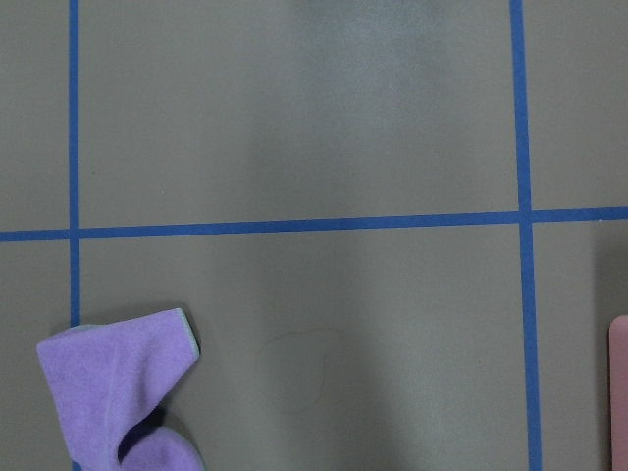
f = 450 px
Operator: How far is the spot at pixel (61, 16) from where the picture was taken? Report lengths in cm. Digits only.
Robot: 43.3
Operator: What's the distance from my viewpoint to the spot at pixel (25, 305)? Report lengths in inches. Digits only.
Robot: 16.9
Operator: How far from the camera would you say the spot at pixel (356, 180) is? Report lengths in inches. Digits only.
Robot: 15.3
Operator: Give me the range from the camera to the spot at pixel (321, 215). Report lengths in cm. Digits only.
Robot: 39.2
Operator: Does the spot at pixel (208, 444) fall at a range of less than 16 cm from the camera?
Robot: no
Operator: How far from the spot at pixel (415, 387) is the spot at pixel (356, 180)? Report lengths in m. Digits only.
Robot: 0.180
